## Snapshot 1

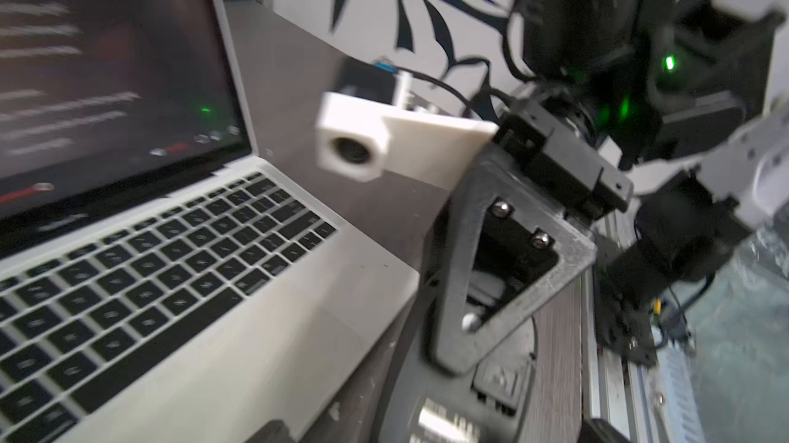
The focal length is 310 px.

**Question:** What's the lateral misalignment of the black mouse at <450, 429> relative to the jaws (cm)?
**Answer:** 0.7cm right.

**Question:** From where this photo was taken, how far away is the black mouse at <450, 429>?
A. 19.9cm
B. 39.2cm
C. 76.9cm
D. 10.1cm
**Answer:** D

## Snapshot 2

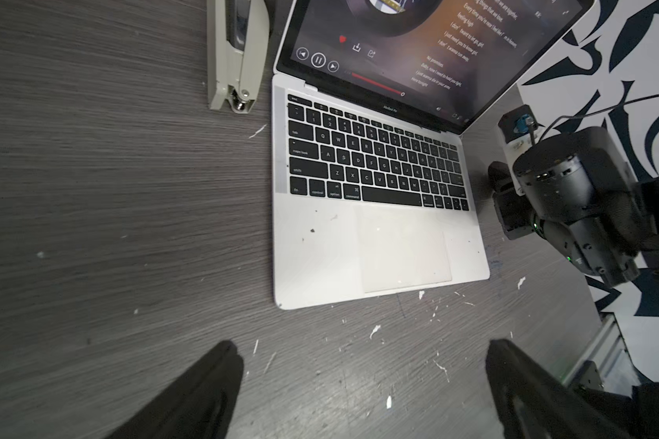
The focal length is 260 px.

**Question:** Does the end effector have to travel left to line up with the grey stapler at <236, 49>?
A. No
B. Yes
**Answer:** B

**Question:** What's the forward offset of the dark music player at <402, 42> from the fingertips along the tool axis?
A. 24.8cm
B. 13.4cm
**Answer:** A

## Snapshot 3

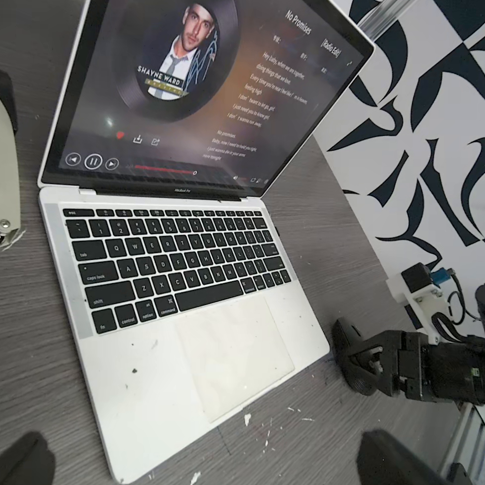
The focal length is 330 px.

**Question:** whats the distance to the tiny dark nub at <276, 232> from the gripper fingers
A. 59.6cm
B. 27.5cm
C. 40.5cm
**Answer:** C

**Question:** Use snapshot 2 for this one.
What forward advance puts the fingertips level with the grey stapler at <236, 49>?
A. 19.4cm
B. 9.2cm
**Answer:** A

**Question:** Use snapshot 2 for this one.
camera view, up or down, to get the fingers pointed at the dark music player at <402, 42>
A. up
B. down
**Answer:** A

